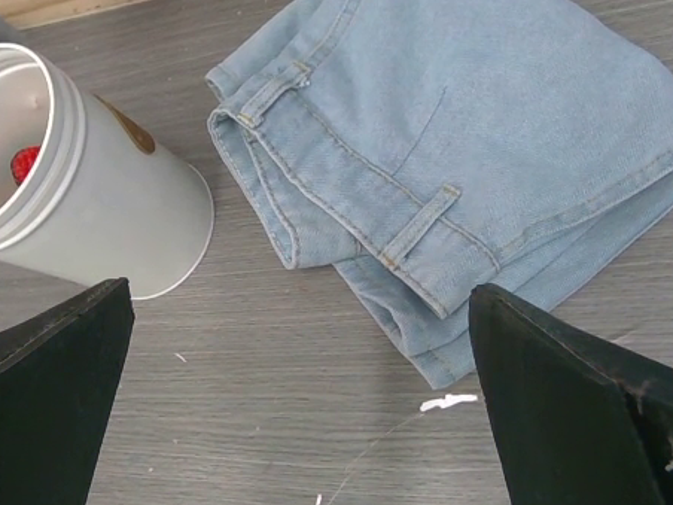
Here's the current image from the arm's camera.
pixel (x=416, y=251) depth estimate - 13 inches.
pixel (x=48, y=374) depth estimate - 4 inches.
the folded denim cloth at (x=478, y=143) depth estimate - 13 inches.
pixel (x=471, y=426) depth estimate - 13 inches.
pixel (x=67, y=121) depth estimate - 10 inches.
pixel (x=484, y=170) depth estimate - 13 inches.
